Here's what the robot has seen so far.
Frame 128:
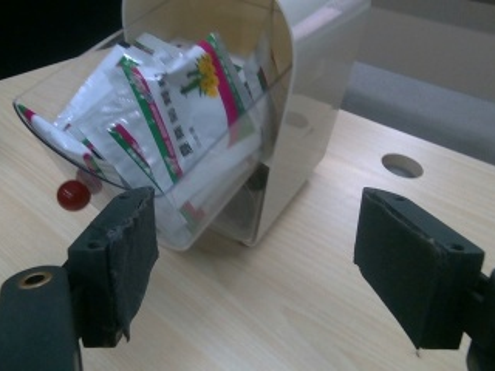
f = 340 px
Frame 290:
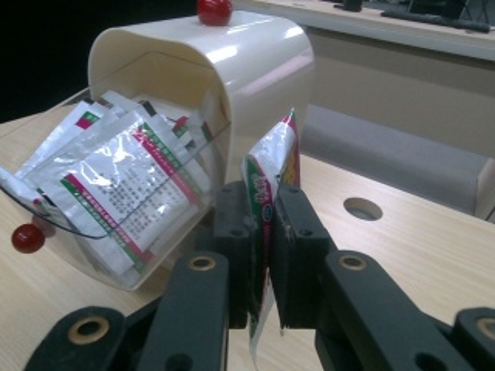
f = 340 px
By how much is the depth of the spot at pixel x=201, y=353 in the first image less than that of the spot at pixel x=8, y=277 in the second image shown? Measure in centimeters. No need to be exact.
6
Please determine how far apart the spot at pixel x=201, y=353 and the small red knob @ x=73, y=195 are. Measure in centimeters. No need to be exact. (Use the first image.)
14
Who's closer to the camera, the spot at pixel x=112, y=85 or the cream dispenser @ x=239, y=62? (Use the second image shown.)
cream dispenser @ x=239, y=62
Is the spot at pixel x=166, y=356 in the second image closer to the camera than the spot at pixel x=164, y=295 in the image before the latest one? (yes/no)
yes
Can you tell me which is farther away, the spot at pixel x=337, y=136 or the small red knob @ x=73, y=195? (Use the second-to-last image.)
spot at pixel x=337, y=136
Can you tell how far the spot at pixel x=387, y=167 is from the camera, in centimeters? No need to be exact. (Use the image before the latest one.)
43
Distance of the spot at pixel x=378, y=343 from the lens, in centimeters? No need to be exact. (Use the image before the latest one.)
25
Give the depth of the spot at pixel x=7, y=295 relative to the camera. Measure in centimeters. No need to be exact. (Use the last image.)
27
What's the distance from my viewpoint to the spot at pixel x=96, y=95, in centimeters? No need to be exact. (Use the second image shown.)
25
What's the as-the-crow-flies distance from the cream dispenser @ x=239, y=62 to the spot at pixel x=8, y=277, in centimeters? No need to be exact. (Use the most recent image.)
27
